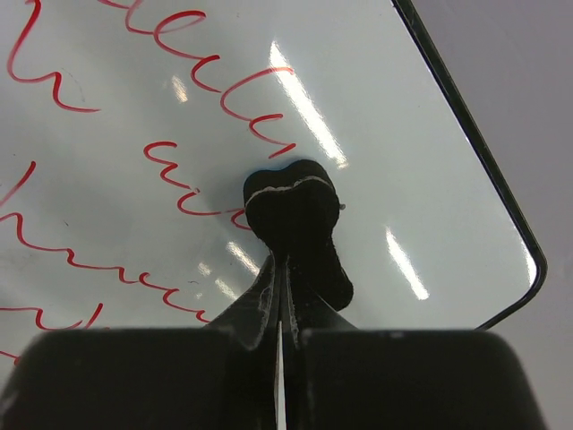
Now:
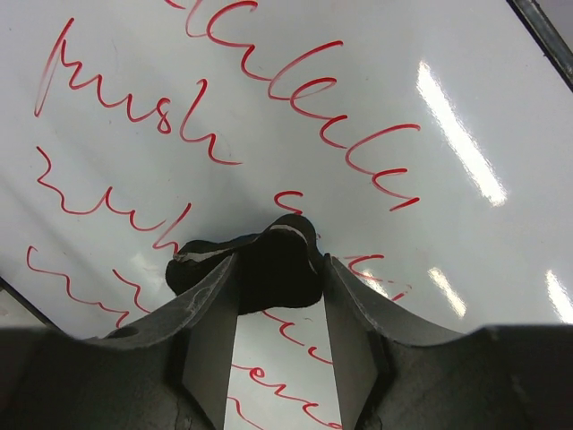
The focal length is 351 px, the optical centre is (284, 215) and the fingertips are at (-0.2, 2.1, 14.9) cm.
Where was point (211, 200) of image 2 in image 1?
[62, 156]
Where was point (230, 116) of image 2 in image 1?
[78, 49]
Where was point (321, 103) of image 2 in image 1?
[191, 40]
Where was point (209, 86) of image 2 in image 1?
[44, 8]
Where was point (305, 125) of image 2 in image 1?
[174, 65]
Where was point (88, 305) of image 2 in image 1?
out of view
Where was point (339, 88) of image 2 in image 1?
[209, 24]
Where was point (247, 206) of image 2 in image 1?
[111, 161]
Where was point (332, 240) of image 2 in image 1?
[213, 194]
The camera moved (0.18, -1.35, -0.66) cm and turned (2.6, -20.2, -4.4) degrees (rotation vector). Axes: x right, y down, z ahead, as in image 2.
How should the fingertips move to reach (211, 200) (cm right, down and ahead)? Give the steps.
Match in image 1: (62, 156)
Lens distortion: small
Without the rotation = (62, 156) rotated by (-2.6, 20.2, 4.4) degrees = (213, 169)
Shift in y = 169 - 200 = -31 px
Pixels from centre = 169 - 215 = -46 px
Depth = (focal length * move down - pixels from centre * move ahead) / shift = (351 * (-1.35) - (-46) * (-0.66)) / (-31) = (-473.85 - 30.36) / (-31) = -504.21 / (-31) = 16.3 cm
Right of the camera = (x - centre x) * depth / focal length = (211 - 284) * 16.3 / 351 = -3.4 cm
Down from the camera = (y - centre y) * depth / focal length = (200 - 215) * 16.3 / 351 = -0.7 cm
Offset = (right, down, depth) - fingertips = (-3.4, -0.7, 16.3) - (-0.2, 2.1, 14.9) = (-3.2, -2.8, 1.4) cm
Would closing now pinch that exact spot? no
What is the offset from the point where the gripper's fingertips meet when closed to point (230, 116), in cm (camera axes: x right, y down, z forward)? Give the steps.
Match in image 1: (78, 49)
Lens distortion: small
Without the rotation = (78, 49) rotated by (-2.6, 20.2, 4.4) degrees = (233, 77)
Shift in y = 77 - 116 = -39 px
Pixels from centre = 77 - 215 = -138 px
Depth = (focal length * move down - pixels from centre * move ahead) / shift = (351 * (-1.35) - (-138) * (-0.66)) / (-39) = (-473.85 - 91.08) / (-39) = -564.93 / (-39) = 14.5 cm
Right of the camera = (x - centre x) * depth / focal length = (230 - 284) * 14.5 / 351 = -2.2 cm
Down from the camera = (y - centre y) * depth / focal length = (116 - 215) * 14.5 / 351 = -4.1 cm
Offset = (right, down, depth) - fingertips = (-2.2, -4.1, 14.5) - (-0.2, 2.1, 14.9) = (-2.0, -6.2, -0.4) cm
Would closing now pinch that exact spot? no
